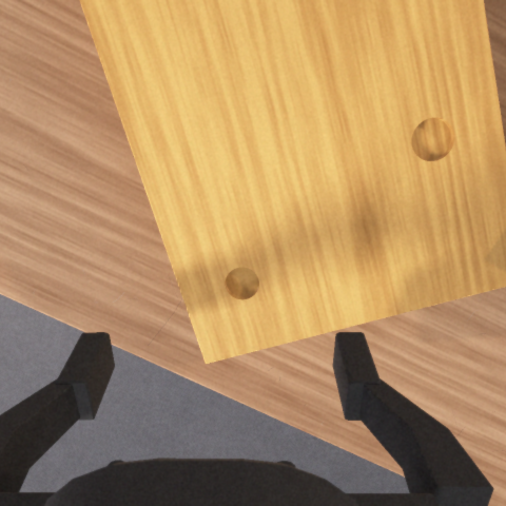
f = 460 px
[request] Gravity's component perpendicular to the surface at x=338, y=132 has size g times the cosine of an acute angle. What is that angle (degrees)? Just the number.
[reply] 0
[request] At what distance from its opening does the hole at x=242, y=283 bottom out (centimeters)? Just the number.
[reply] 0.4
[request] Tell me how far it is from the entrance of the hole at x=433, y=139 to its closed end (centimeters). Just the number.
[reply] 0.4
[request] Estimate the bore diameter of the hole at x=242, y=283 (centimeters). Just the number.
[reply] 1.3
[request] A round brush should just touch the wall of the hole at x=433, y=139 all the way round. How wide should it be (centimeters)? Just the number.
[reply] 1.5
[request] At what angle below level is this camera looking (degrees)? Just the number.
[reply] 75
